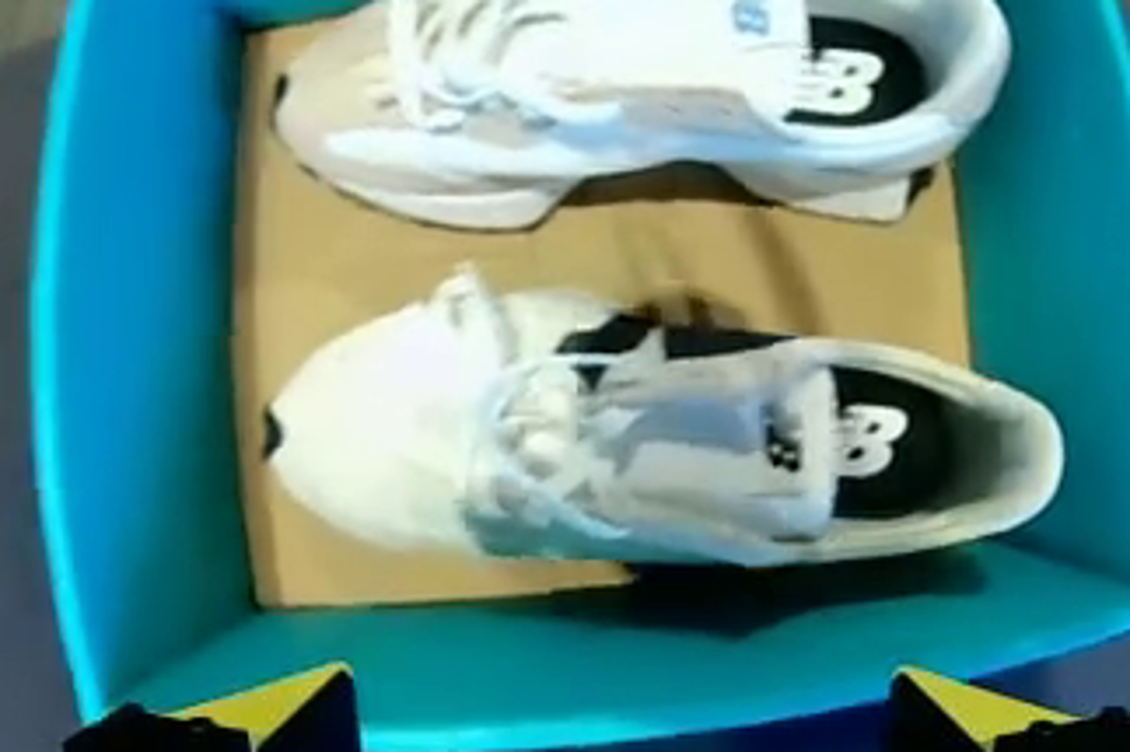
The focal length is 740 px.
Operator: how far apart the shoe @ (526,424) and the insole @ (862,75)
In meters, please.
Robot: 0.205 m
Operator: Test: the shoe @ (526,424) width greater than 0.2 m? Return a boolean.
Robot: False
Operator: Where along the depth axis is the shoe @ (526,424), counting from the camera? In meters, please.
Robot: 0.240 m
